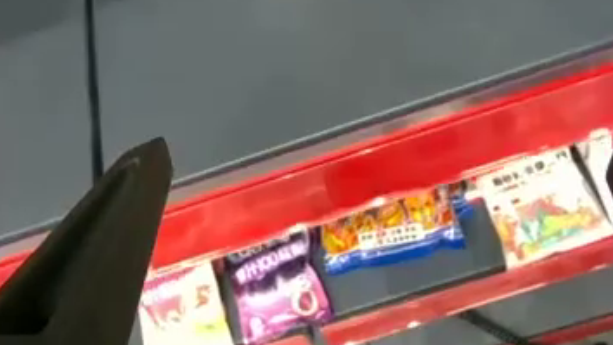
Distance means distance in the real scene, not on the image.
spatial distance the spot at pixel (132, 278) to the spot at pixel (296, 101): 19.2 cm.
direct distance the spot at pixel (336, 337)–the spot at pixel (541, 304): 48.7 cm.
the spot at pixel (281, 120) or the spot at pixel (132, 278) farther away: The spot at pixel (281, 120).
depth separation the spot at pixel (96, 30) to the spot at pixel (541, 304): 61.4 cm.
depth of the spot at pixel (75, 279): 8.9 cm.
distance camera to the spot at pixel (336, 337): 66.8 cm.
